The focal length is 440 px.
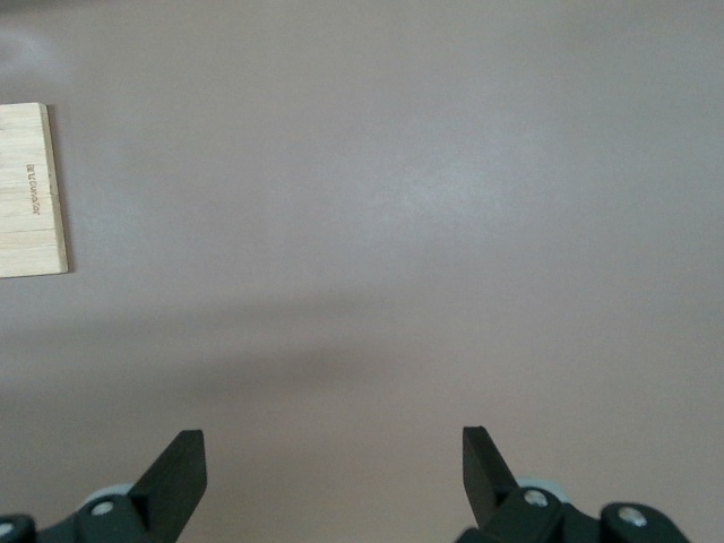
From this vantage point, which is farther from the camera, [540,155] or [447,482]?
[447,482]

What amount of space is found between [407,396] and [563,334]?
0.795ft

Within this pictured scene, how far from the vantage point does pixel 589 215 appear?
61.2 centimetres

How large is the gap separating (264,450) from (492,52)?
0.66m

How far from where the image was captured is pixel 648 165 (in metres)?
0.60

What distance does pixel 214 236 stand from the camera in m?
0.63

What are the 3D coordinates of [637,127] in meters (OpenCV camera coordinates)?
(0.377, -0.202, 0.600)

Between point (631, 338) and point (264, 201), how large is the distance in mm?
562

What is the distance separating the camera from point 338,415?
2.116 ft

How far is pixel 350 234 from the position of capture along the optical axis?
622 millimetres

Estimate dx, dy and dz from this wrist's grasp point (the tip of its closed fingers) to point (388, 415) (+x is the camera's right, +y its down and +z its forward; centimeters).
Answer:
(4.6, 15.0, 48.0)

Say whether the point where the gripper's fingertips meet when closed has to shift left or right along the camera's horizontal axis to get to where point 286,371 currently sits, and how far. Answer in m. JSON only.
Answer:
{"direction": "left", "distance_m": 0.103}

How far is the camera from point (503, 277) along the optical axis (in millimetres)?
622

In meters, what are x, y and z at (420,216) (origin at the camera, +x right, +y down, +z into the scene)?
(0.078, -0.080, 0.617)

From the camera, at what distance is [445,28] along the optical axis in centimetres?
59.4

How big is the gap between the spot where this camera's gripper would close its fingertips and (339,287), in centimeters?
46.7

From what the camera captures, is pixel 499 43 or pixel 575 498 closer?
pixel 499 43

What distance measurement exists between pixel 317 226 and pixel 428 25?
0.32 metres

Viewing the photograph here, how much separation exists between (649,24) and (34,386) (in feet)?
3.34

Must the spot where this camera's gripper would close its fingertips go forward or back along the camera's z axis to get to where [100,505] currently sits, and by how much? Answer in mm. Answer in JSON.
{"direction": "back", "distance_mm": 62}

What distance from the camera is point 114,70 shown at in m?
0.61

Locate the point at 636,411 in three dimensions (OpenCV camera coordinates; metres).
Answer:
(0.398, 0.202, 0.635)

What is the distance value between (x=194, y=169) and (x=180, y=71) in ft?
0.44

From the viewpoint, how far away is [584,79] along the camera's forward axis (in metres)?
0.60
